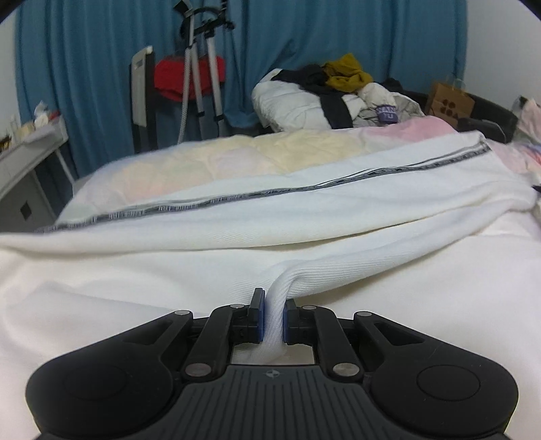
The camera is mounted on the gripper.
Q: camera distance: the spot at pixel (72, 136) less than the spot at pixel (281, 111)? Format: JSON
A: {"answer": false}
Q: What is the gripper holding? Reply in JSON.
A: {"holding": "white fabric"}
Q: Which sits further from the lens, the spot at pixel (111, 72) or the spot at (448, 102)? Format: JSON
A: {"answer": "spot at (448, 102)"}
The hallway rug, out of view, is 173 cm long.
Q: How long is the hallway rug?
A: The hallway rug is 173 cm long.
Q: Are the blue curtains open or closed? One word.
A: Closed
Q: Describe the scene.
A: A black gripper pinches a large white sheet spread across what looks like a bed. Behind it are a pile of clothes and fabric, a tripod-like stand and something red. Blue curtains hang along the back of the room.
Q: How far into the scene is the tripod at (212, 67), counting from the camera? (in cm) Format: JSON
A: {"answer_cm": 96.1}
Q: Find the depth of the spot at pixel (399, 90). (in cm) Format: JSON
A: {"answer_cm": 106.1}
